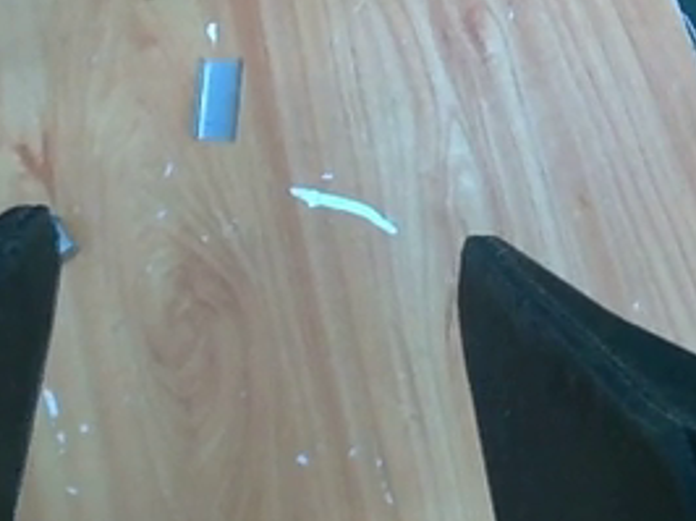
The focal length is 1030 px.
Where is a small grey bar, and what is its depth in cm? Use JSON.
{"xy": [221, 74], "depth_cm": 32.5}
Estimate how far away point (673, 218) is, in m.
0.28
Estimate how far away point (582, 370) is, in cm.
10.0
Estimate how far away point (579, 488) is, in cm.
9.8
